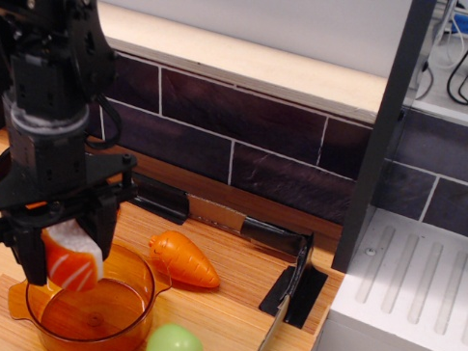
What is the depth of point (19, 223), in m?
0.325
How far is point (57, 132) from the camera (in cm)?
28.9
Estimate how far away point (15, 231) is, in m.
0.321
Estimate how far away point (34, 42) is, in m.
0.282
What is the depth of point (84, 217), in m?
0.371
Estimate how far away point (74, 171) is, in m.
0.320
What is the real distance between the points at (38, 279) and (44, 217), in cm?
4.1
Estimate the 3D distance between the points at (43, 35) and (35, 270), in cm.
13.4
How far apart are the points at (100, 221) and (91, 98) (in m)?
0.084
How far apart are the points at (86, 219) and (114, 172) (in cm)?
4.4
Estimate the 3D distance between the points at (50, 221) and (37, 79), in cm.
9.2
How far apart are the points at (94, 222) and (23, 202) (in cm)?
5.4
